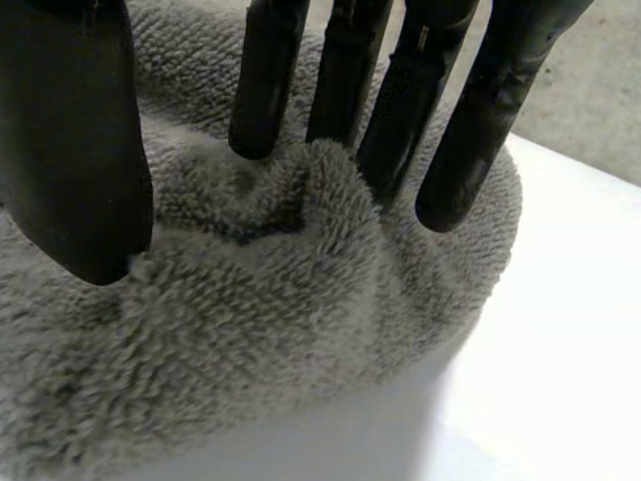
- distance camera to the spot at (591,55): 0.579 meters
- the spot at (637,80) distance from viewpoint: 0.570 meters
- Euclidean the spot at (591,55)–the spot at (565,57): 0.025 meters
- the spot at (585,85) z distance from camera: 0.591 meters
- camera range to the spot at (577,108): 0.601 meters
